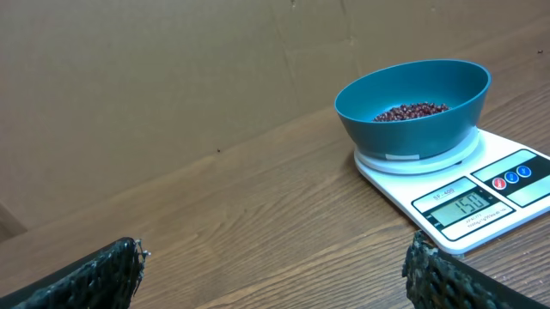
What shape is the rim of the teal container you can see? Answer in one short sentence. Its rim is round.
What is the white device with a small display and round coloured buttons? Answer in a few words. A digital kitchen scale
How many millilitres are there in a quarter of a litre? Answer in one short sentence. There are 250 millilitres in a quarter of a litre.
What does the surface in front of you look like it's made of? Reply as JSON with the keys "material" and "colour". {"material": "wood or wood-grain", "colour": "brown"}
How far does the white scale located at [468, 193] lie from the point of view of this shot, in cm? 27.4cm.
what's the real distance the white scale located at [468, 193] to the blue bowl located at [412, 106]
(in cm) 15.2cm.
